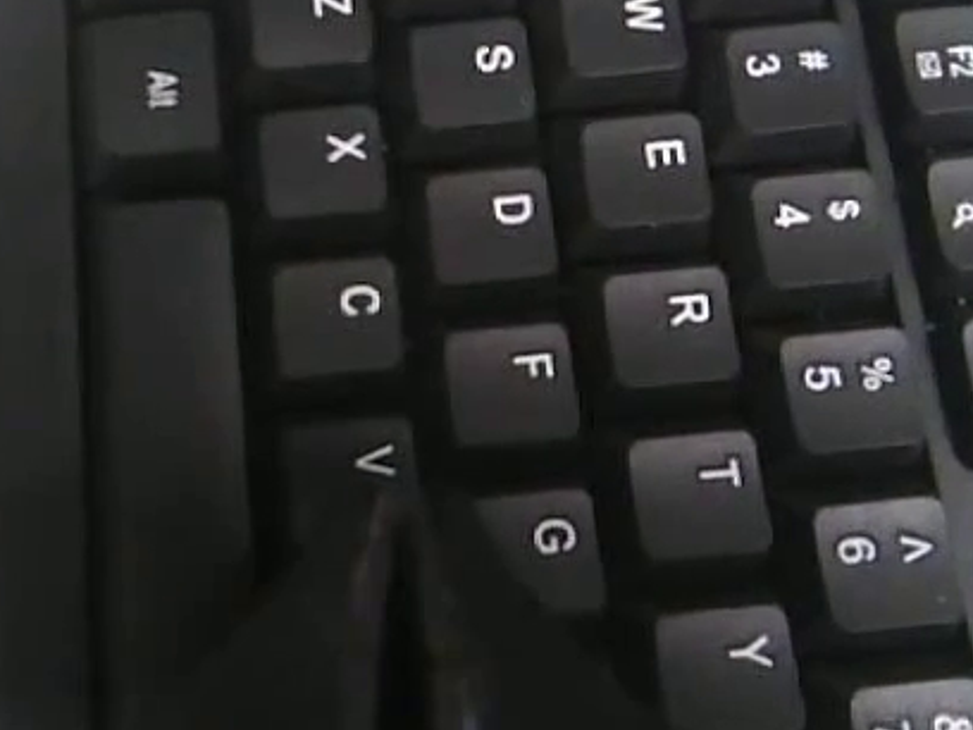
(1) need to line the fingers up with the keyboard near column 606, row 161, which way, left or right?
Solution: right
(2) Along the tool's pointing axis, how far past the tip is the keyboard near column 606, row 161? (Unit: cm) Number only.
Solution: 3.6
(3) For alignment with the keyboard near column 606, row 161, how much vertical motion in the tool frame does the gripper need? (Unit: cm) Number only. Use signs: + is up.
Solution: +4.1
